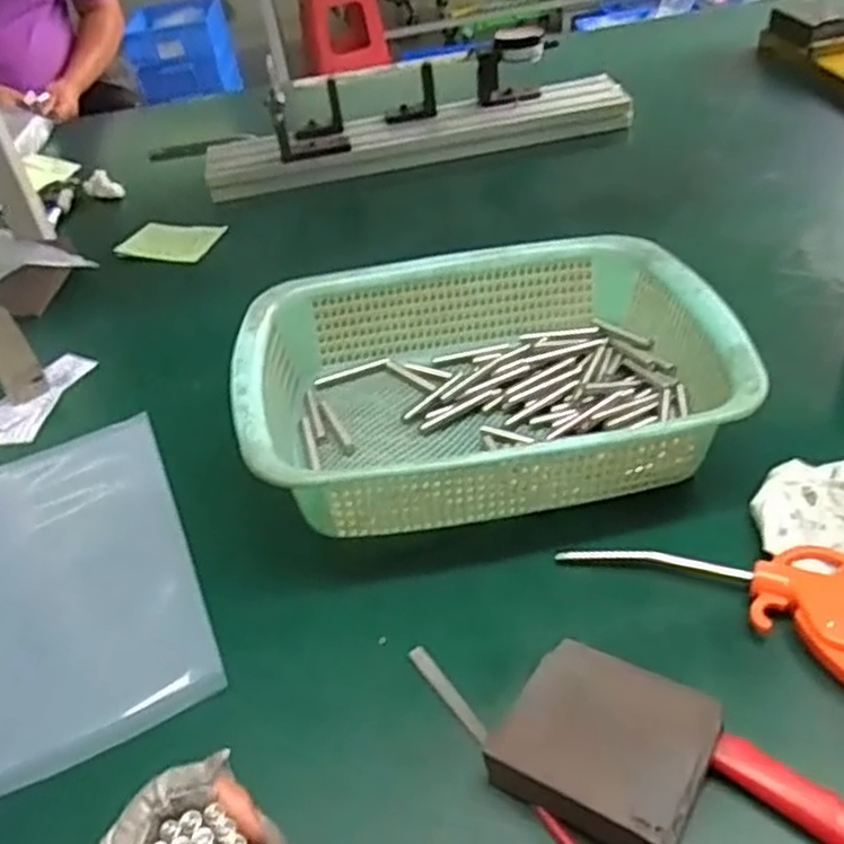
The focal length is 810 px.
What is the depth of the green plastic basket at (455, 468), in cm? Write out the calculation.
Edge pixels: (234, 430), (755, 344)
Physical size ≈ 33.9 cm
Size in the image = √((755 − 234)² + (430 − 344)²) = 528 px
Depth = focal length × physical size / size in the image = 810 × 33.9 / 528 = 52.0 cm
